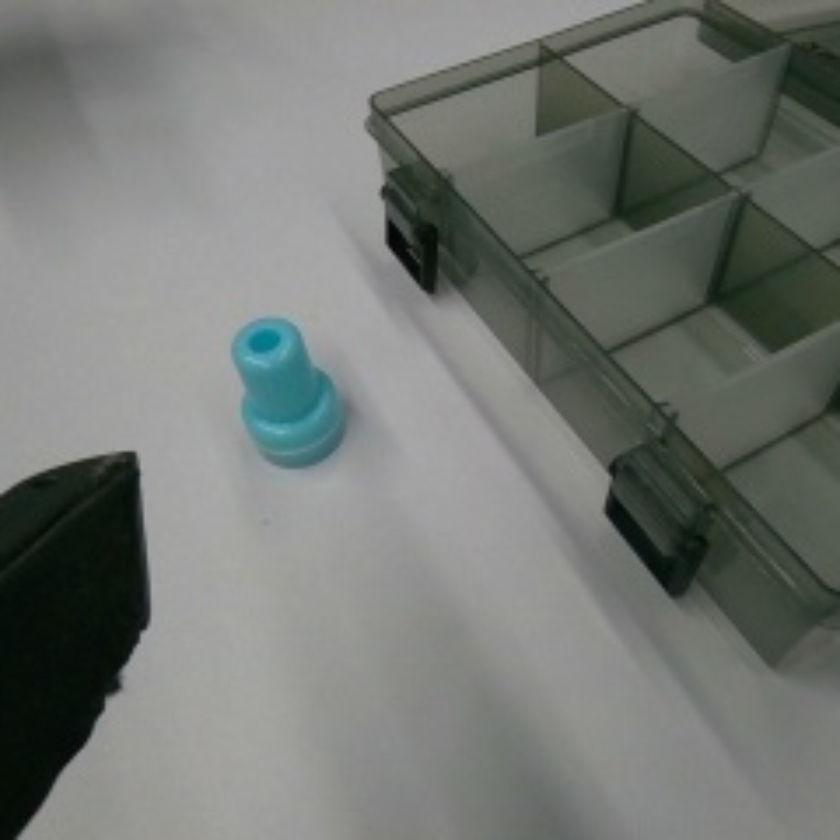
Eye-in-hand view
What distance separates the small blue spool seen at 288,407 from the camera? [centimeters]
Approx. 19.4 centimeters
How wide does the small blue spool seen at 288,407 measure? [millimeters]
Approx. 24 millimeters
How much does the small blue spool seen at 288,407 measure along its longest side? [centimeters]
Approx. 3.9 centimeters
